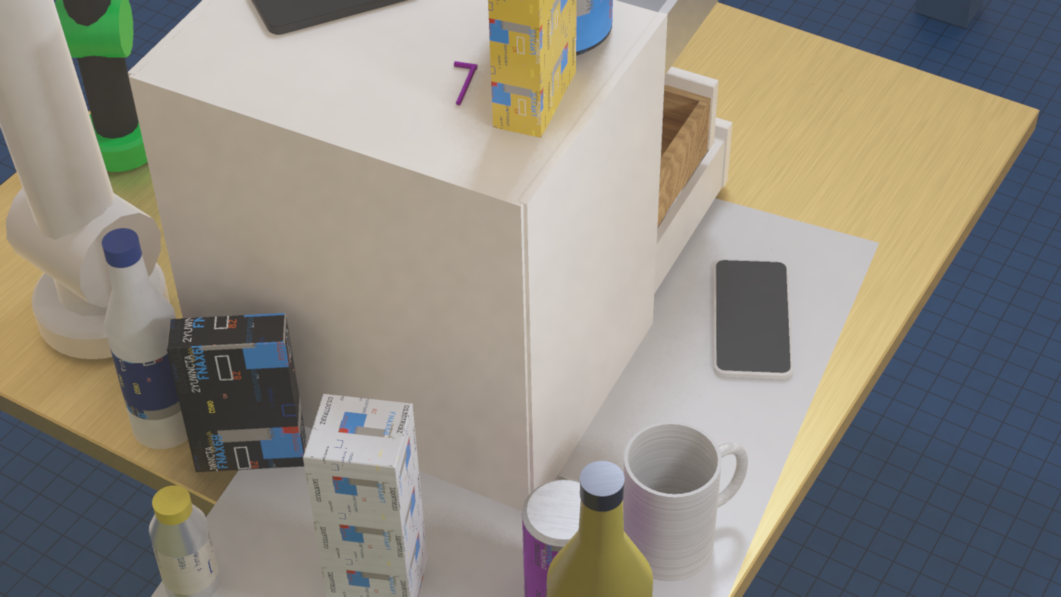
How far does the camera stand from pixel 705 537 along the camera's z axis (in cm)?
148.4

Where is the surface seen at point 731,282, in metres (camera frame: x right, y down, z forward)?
(0.195, -0.015, 1.741)

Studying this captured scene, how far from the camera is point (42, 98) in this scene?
1.494 meters

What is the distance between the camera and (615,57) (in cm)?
141.9

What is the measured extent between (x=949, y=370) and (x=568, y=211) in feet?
4.021

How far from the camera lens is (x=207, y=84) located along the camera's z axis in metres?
1.404

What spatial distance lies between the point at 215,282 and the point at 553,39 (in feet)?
1.333

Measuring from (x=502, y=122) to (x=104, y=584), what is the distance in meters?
1.139

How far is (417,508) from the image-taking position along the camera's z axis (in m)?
1.454

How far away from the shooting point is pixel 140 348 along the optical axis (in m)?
1.523

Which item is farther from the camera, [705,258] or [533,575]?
[705,258]

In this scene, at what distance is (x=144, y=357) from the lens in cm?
153.1

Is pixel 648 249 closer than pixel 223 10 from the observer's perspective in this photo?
No

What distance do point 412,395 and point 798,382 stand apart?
0.373 m

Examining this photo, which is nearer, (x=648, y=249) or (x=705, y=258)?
(x=648, y=249)

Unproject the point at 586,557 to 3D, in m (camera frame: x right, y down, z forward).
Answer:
(0.038, 0.179, 1.242)

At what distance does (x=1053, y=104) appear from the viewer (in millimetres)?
2867
